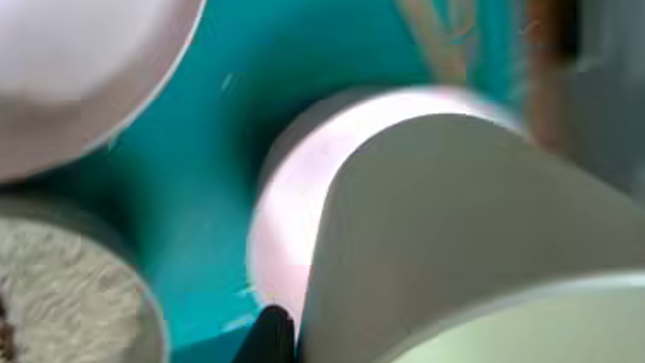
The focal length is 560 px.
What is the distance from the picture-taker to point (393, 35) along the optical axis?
230 mm

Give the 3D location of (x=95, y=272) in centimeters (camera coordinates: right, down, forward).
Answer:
(-9.3, 3.7, 22.9)

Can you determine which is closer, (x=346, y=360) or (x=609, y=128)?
(x=346, y=360)

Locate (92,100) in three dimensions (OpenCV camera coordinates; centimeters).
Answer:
(-8.6, -3.0, 20.3)

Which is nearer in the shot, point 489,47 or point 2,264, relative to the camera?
point 2,264

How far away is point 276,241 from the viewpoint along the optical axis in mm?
206

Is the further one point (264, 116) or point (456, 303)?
point (264, 116)

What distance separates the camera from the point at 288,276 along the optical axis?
0.700 ft

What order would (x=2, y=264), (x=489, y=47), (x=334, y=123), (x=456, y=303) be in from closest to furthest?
(x=456, y=303) → (x=334, y=123) → (x=2, y=264) → (x=489, y=47)

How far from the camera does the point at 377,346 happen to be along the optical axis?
6.5 cm

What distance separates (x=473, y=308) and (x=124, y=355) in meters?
0.21

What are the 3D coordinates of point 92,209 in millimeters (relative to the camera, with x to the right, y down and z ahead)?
(-96, 11, 231)

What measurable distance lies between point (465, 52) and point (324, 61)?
0.06 metres

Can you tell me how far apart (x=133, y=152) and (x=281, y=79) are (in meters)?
0.07

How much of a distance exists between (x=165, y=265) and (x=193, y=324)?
0.04m

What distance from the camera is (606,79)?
0.24m

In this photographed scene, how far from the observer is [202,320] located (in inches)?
10.59

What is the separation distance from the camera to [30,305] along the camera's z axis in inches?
9.03

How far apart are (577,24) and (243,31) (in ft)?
0.47

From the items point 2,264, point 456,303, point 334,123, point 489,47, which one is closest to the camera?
point 456,303

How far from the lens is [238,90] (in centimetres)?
22.5

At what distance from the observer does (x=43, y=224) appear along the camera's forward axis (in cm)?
21.0

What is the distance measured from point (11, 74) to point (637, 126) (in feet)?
0.82
